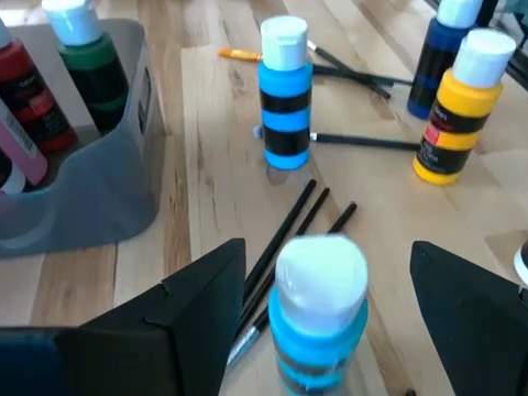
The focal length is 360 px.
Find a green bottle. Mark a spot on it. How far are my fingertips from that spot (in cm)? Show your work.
Where the fingertips would meet: at (332, 263), depth ≈ 11.0 cm
Green bottle: at (88, 50), depth ≈ 22.1 cm
Forward = object depth - fingertip depth = 22.1 - 11.0 = 11.1 cm
Right of the fingertips ≈ -14.2 cm
Down from the fingertips ≈ -11.4 cm
Straight-line distance = √(forward² + right² + down²) = √(11.1² + (-14.2)² + (-11.4)²) = 21.3 cm
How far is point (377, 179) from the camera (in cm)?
25.6
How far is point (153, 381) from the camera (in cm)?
5.2
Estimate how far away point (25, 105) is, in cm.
23.6
